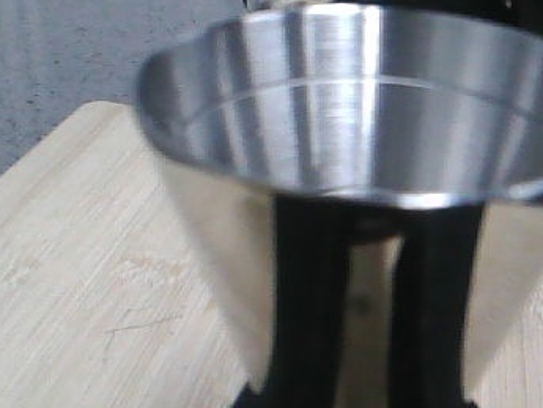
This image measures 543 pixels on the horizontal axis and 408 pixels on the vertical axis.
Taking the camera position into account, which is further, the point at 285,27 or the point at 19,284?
the point at 19,284

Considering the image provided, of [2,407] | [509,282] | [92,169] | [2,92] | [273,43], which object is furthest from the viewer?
[2,92]

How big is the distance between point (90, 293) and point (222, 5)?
0.314 metres

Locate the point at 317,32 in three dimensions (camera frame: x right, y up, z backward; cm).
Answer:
(0.5, 2.0, -9.1)

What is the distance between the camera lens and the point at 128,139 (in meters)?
0.304

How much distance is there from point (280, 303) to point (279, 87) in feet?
0.104

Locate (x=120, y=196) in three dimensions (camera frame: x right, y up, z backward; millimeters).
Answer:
(-50, 3, -269)

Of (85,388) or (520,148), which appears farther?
(85,388)

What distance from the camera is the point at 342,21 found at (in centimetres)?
9.1

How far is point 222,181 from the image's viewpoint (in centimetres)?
6.2

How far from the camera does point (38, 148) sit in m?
0.295

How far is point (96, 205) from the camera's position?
0.264 metres

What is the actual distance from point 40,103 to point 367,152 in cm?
29.9

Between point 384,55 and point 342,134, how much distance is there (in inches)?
0.42

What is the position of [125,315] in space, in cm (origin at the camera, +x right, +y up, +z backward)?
(-4.0, -3.0, -21.8)

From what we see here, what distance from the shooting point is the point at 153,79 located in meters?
0.080

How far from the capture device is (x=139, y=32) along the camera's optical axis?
451mm

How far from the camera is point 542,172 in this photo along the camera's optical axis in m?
0.086

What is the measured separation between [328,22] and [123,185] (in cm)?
19.5

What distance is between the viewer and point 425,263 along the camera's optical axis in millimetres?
61

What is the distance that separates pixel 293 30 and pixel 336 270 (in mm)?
38

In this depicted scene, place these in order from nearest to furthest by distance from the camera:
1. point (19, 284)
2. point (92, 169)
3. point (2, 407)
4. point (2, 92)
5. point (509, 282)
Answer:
1. point (509, 282)
2. point (2, 407)
3. point (19, 284)
4. point (92, 169)
5. point (2, 92)

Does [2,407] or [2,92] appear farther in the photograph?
[2,92]
